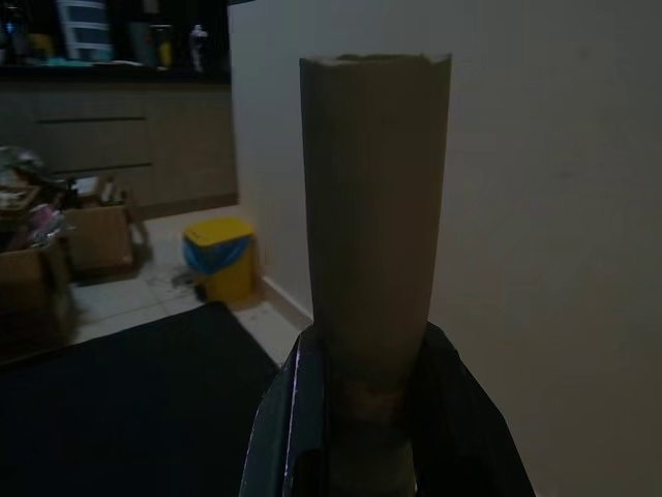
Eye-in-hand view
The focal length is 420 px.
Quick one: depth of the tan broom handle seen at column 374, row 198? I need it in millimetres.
66 mm

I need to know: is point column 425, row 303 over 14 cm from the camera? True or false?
false

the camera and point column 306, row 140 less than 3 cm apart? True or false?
false

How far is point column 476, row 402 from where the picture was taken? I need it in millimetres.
70 mm

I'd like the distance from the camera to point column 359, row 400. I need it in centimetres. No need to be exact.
8 cm

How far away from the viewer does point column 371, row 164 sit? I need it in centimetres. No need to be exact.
6 cm

